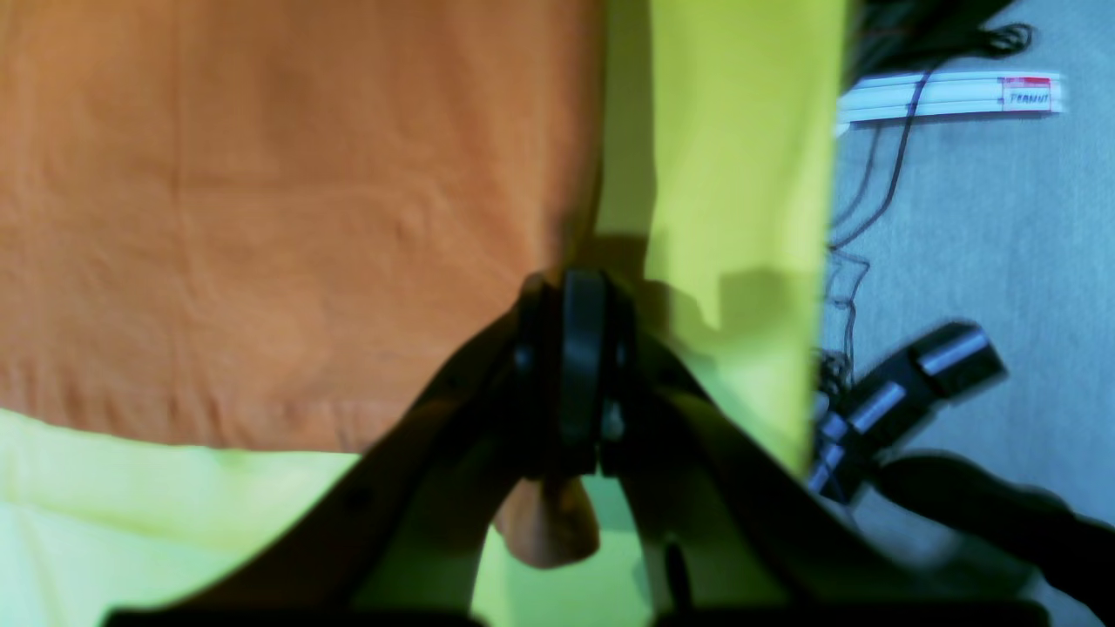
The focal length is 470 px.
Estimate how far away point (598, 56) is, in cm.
15.3
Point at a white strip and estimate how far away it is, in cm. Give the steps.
Location: (950, 95)
Endpoints: (947, 72), (952, 115)
Size in pixels = sqrt((952 - 947)**2 + (115 - 72)**2) = 43 px
Actual size ~ 6.6 cm
Distance = focal length * actual size / size in pixels = 470 * 6.6 / 43 = 72.1 cm
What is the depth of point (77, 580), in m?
0.219
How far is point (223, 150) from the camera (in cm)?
18.3
